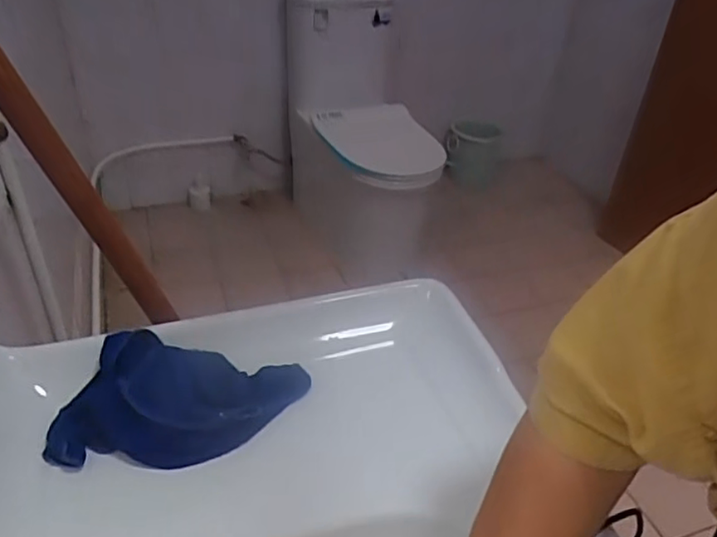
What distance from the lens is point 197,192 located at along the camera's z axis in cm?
284.2

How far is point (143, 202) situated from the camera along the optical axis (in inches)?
109.64

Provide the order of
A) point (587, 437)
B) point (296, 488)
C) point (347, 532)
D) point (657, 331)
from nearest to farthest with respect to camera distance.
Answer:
point (657, 331), point (587, 437), point (347, 532), point (296, 488)

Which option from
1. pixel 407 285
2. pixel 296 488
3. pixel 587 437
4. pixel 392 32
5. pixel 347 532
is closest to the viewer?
pixel 587 437

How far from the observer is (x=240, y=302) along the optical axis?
2436mm

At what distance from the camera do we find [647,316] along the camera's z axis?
1.097ft

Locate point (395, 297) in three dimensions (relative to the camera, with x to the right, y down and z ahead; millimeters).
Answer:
(39, 31, 648)

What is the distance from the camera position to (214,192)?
286.0 centimetres

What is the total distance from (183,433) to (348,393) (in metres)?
0.153

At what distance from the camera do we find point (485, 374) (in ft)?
1.885

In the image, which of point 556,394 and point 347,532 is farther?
point 347,532

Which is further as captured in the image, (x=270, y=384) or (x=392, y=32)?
(x=392, y=32)

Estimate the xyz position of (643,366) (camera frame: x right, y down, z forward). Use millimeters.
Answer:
(155, 53, 333)

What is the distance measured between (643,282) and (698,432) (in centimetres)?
8.6

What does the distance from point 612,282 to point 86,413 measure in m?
0.442

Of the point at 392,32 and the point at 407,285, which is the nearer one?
the point at 407,285

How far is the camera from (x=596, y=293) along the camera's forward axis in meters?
0.366

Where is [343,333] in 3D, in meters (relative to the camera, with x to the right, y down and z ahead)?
(-0.015, 0.065, 0.615)

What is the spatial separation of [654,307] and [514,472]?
14.2 cm

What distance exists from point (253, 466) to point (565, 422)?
11.19 inches

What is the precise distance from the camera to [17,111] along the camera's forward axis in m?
0.587

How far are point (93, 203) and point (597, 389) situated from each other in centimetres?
53.7

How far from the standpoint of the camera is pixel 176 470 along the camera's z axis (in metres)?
0.520
